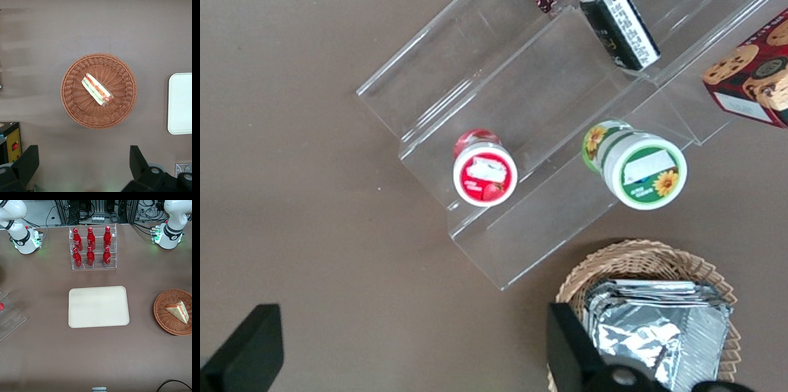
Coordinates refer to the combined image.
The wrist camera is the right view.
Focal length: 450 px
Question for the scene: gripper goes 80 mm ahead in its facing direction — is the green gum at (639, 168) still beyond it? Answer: yes
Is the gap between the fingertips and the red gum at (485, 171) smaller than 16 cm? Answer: no
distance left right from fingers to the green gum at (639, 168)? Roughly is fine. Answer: Maybe 15 cm right.
